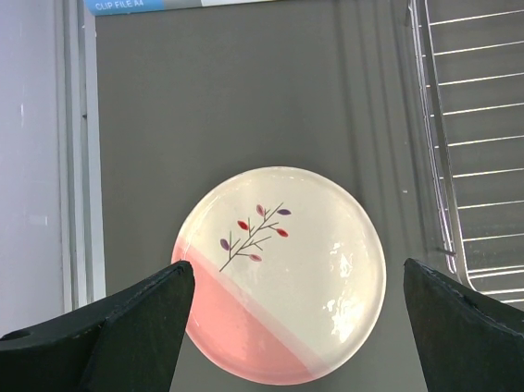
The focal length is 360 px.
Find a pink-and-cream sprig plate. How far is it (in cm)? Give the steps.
Pixel: (281, 272)
Endpoints: (259, 169), (304, 383)
Apparent size = sqrt((304 - 259)^2 + (383 - 169)^2) = 219 px
Physical size ≈ 21.1 cm
Depth = focal length * physical size / apparent size = 360 * 21.1 / 219 = 34.7 cm
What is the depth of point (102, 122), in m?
0.391
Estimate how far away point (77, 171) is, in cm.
41.6
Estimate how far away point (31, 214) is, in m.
0.399
